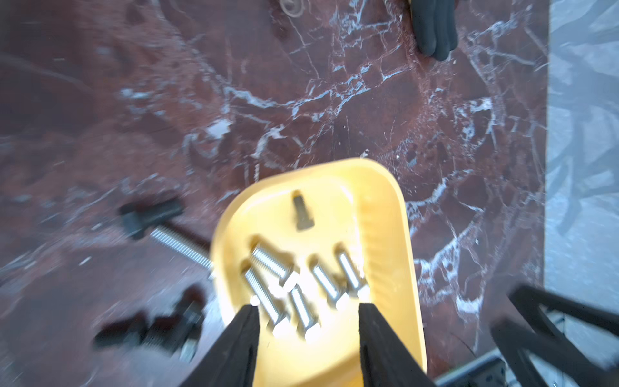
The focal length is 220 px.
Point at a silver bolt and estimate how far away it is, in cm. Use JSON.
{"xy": [263, 255], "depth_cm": 20.1}
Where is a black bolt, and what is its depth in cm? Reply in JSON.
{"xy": [140, 219], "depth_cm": 16.2}
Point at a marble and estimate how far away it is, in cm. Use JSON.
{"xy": [160, 100], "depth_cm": 18.1}
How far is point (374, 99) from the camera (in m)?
0.258
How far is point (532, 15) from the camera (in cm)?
36.7
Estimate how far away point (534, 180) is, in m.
0.393
